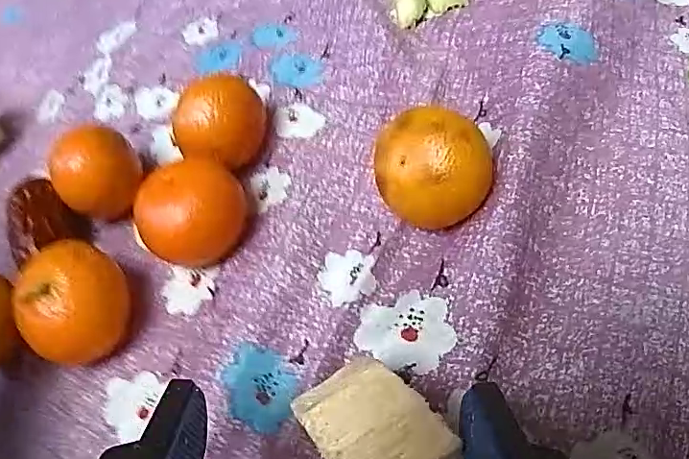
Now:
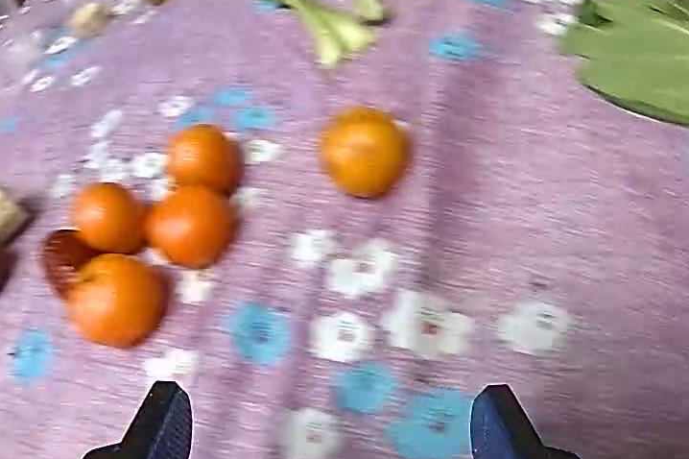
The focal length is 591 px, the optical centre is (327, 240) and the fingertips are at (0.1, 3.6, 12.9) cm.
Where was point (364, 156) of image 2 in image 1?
[433, 184]
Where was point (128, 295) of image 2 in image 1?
[89, 301]
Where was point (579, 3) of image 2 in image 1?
out of view
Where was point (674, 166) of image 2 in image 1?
out of view
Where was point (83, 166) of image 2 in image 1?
[79, 86]
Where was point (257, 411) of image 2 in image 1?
out of view
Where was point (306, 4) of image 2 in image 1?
out of view
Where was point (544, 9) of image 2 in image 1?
[678, 17]
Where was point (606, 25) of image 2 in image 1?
out of view
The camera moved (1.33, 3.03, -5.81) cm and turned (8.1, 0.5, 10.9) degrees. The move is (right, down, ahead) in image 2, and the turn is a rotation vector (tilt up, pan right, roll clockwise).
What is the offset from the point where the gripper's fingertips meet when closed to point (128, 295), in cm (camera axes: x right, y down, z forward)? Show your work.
Match in image 1: (89, 301)
Lens distortion: noticeable, but triangulation still works here
Corrected for the turn = (89, 301) rotated by (-8.1, -0.5, -10.9) degrees = (100, 434)
Disparity in y = 434 − 295 = 139 px
Pixels from centre = 434 − 240 = 194 px
Depth = (focal length × move down − pixels from centre × move ahead) / disparity = (591 × 3.03 − 194 × (-5.81)) / 139 = (1790.73 − (-1127.14)) / 139 = 2917.87 / 139 = 21.0 cm
Right of the camera ≈ -7.4 cm
Down from the camera ≈ 2.0 cm
From the fingertips = (right, down, depth) − fingertips = (-7.4, 2.0, 21.0) − (0.1, 3.6, 12.9) = (-7.5, -1.6, 8.1) cm
If I closed now, would that point be between the fingertips? no
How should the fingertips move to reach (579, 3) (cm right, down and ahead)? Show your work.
Match in image 1: out of view, so can't triangulate
Depth by eye ≈ 24.5 cm
Right of the camera ≈ 11.9 cm
Down from the camera ≈ -11.2 cm
From the fingertips = (right, down, depth) − fingertips = (11.9, -11.2, 24.5) − (0.1, 3.6, 12.9) = (11.8, -14.8, 11.6) cm
If I closed now, would that point be between the fingertips? no
